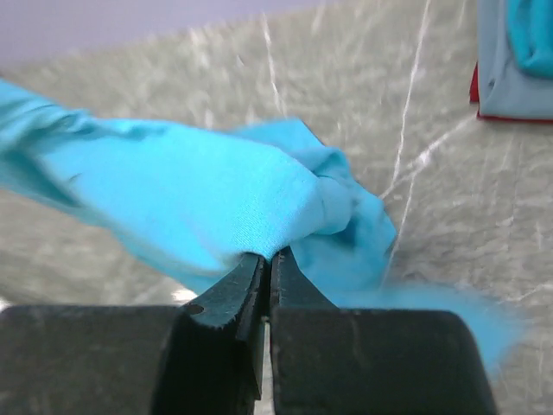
[request] Which of the spot at 193,114 and the spot at 383,124 is at the greater distance from the camera? Use a full sentence.
[reply] In terms of distance to the camera, between the spot at 193,114 and the spot at 383,124 the larger belongs to the spot at 193,114.
[request] I want to know how far the spot at 485,341 is from the camera. Use a full sentence.
[reply] The spot at 485,341 appears at a camera distance of 30.0 cm.
[request] which of the spot at 416,64 and the spot at 148,47 does the camera see from farther away
Use a full sentence.
[reply] Of the spot at 416,64 and the spot at 148,47, the one farther from the camera is the spot at 148,47.
